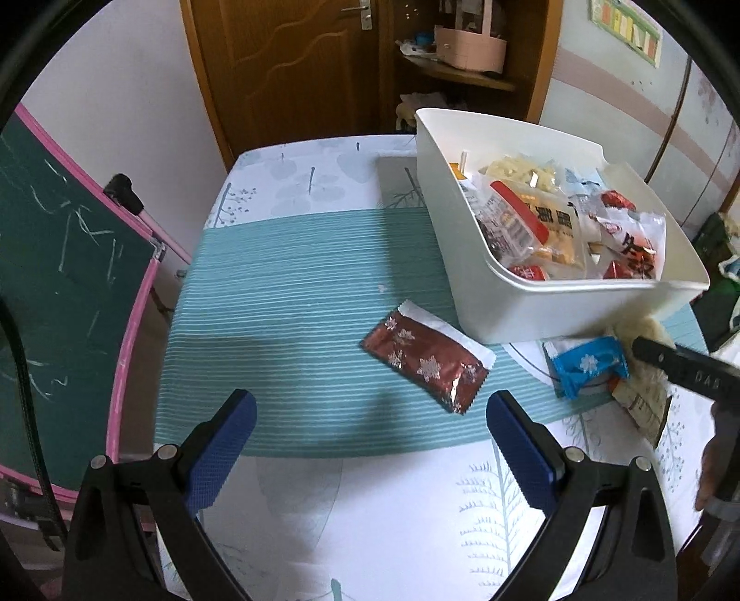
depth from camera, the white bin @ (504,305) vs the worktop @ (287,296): closer
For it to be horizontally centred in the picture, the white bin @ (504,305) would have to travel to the left.
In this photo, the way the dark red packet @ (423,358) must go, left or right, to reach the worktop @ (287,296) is left.
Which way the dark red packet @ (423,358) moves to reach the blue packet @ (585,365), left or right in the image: right.
